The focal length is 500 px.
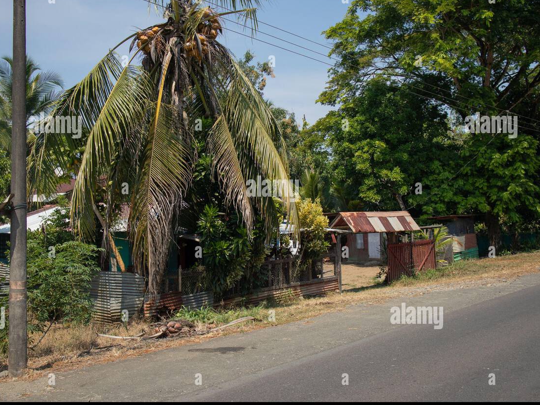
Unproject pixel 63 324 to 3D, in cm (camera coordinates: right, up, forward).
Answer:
(-395, -233, 951)

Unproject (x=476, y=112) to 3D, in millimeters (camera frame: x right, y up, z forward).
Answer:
(10112, 4388, 24381)

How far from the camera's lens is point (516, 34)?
23.4 metres

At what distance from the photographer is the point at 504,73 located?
25.8 m

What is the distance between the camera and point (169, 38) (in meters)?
11.2

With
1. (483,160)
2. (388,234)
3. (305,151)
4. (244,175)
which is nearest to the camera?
(244,175)

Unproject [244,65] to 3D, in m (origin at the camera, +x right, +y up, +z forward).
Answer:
(-1.55, 8.26, 30.25)

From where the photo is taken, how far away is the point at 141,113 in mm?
10354

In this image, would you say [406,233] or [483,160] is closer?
[406,233]

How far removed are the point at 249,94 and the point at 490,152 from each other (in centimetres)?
1670

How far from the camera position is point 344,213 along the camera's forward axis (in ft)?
53.4

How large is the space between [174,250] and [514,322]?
8.28 m

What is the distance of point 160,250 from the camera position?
9.70 meters

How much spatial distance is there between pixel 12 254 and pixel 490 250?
23.1 meters

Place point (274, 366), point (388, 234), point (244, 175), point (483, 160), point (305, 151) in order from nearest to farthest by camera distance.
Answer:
point (274, 366) → point (244, 175) → point (388, 234) → point (483, 160) → point (305, 151)

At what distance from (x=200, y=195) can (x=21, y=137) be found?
5.16 m

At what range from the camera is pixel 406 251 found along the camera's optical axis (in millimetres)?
18351

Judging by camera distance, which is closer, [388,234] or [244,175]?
[244,175]

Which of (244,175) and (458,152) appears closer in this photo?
(244,175)

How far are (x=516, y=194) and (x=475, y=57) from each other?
270 inches

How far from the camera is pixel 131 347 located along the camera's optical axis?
8669mm

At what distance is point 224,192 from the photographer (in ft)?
37.7

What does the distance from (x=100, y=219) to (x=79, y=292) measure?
2502 mm
